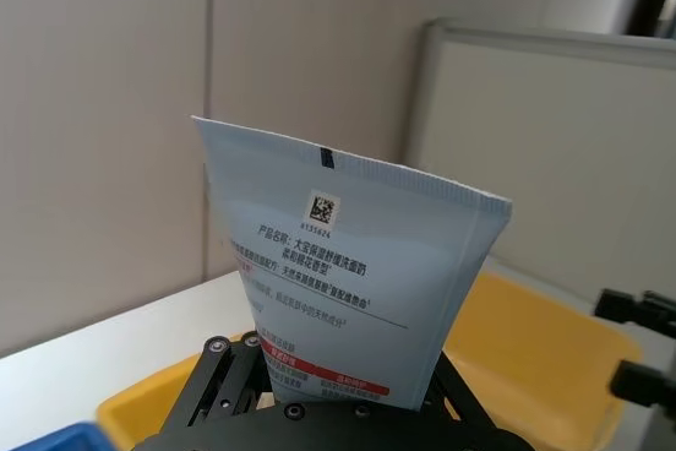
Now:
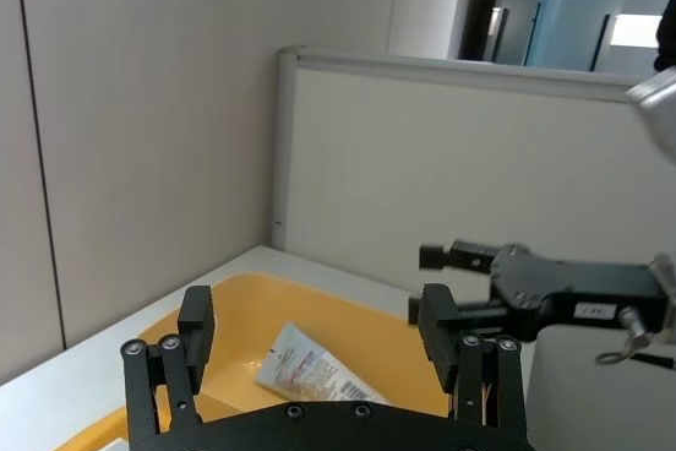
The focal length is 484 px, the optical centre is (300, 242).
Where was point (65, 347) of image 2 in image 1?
[204, 279]
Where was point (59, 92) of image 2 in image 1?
[229, 49]
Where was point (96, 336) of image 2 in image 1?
[232, 274]
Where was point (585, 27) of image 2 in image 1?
out of view
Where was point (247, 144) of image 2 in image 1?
[384, 114]
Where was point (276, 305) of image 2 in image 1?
hidden
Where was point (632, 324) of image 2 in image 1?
out of view
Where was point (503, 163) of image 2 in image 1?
[663, 150]
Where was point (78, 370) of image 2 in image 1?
[216, 300]
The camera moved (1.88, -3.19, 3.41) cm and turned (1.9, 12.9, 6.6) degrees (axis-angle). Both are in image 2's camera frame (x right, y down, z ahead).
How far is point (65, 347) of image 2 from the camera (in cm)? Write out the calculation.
Match in image 1: (204, 279)
Lens distortion: small
With the camera's turn undone = (204, 279) rotated by (-1.9, -12.9, -6.6) degrees = (89, 317)
Parallax in y = 317 - 347 = -30 px
Pixels from centre = 317 - 242 = 75 px
Depth = (focal length * move down - pixels from centre * move ahead) / parallax = (484 * (-3.19) - 75 * 3.41) / (-30) = (-1543.96 - 255.75) / (-30) = -1799.71 / (-30) = 60.0 cm
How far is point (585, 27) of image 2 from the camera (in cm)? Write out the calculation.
Match in image 1: out of view, so can't triangulate
Estimated depth ≈ 243.4 cm
